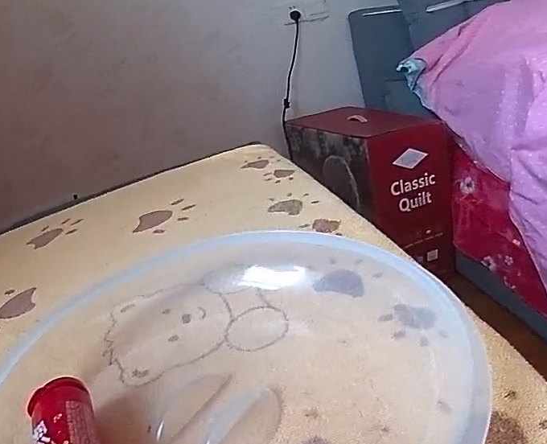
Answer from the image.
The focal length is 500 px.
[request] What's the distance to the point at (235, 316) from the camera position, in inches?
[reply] 10.7 inches.
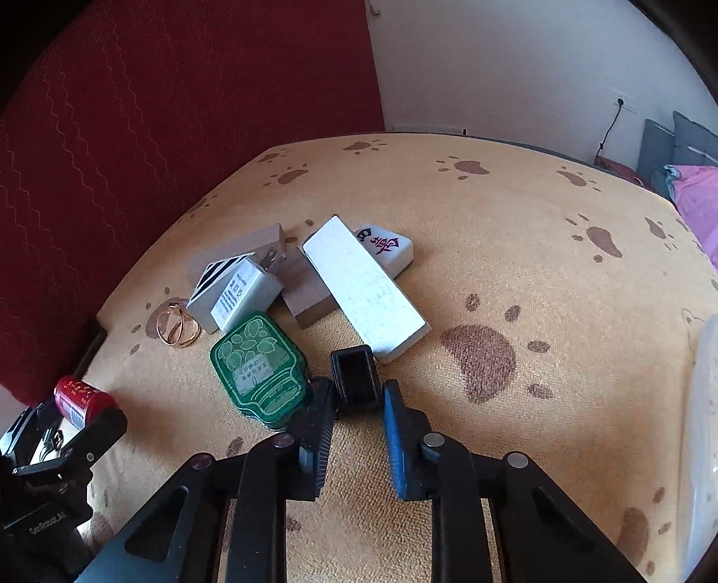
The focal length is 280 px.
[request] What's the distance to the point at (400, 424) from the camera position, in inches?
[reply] 3.5 inches.
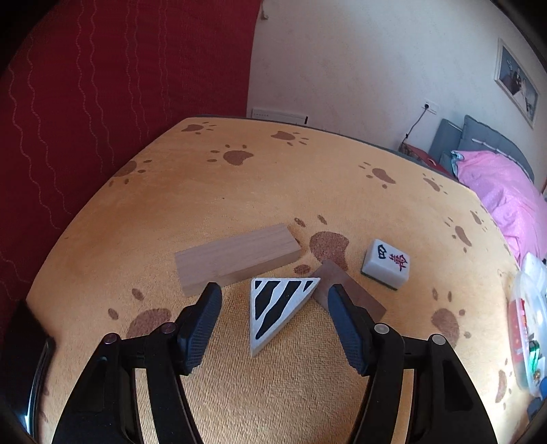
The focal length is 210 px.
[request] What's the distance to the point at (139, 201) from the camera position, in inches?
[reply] 7.3 inches.
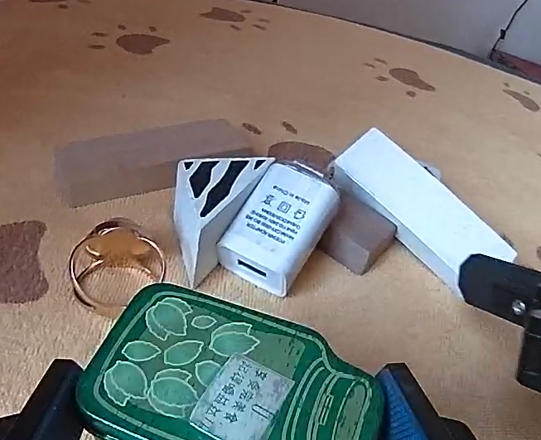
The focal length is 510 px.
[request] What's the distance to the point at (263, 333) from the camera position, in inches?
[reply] 4.5 inches.
